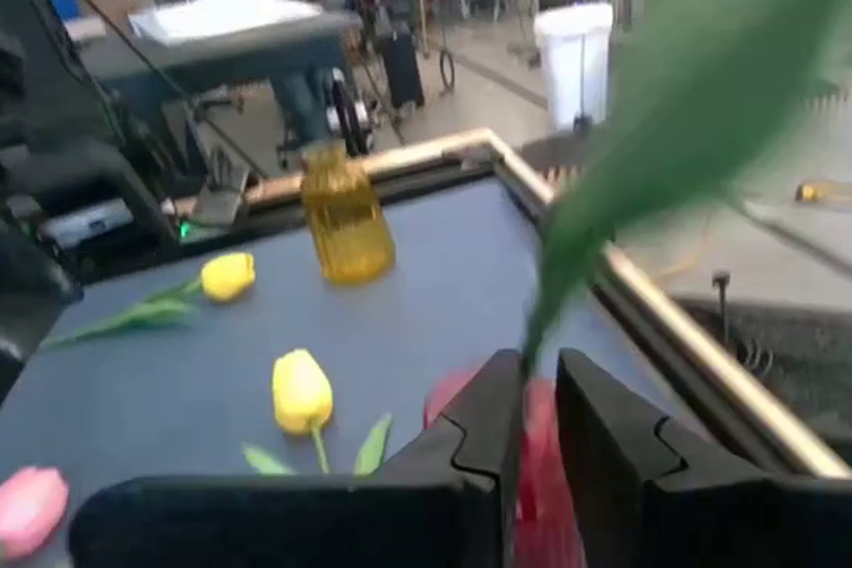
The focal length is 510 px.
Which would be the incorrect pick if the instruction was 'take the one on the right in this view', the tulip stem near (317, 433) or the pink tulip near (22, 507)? The pink tulip.
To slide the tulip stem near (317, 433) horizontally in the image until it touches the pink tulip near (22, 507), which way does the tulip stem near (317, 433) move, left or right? Left.
